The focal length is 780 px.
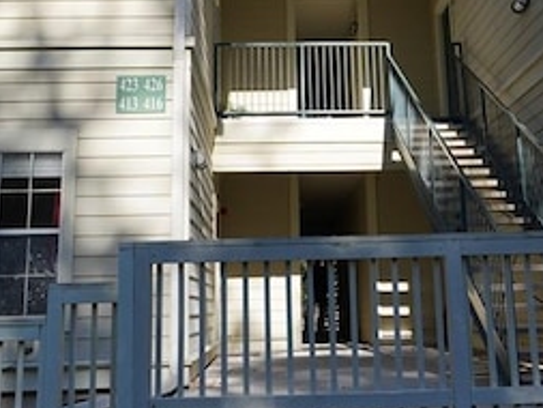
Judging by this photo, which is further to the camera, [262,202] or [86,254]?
[262,202]

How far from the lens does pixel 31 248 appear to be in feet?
25.9

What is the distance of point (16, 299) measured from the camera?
7.84 m

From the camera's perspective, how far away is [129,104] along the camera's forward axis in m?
8.02

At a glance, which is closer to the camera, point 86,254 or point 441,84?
point 86,254

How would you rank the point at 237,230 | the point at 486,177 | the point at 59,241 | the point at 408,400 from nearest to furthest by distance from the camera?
the point at 408,400
the point at 59,241
the point at 486,177
the point at 237,230

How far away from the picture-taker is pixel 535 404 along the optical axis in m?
4.62

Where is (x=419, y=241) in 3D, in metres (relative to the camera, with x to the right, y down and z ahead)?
(0.88, 0.22, 4.66)

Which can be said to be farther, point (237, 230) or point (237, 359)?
point (237, 230)

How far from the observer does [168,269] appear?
7.14 m

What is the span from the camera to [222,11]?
1287 cm

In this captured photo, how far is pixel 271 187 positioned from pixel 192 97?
4374 mm

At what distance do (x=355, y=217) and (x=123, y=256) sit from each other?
9405mm

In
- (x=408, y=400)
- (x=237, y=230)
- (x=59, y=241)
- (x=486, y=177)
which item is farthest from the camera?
(x=237, y=230)

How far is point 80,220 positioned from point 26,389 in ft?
5.32

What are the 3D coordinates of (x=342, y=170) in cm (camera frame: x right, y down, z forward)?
(97, -46, 1057)

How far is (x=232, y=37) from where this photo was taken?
42.1 feet

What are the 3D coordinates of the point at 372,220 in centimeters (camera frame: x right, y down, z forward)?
(158, 23, 1221)

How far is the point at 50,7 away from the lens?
26.8 ft

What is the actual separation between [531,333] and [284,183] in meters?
7.93

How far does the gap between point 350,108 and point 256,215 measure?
2.26 meters

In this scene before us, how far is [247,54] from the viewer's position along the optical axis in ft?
40.3

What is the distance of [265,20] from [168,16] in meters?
4.90
